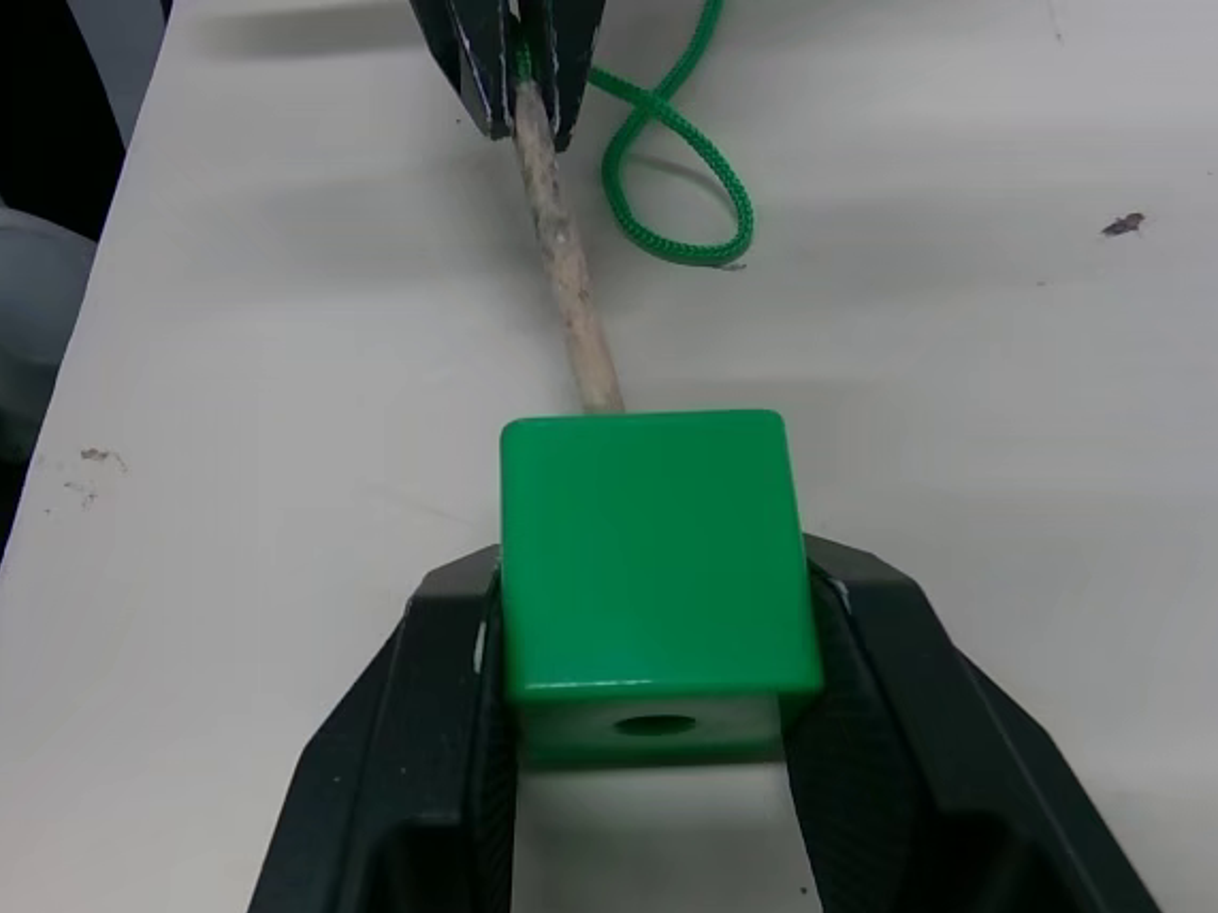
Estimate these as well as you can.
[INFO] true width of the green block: 1 in.
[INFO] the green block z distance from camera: 3 in.
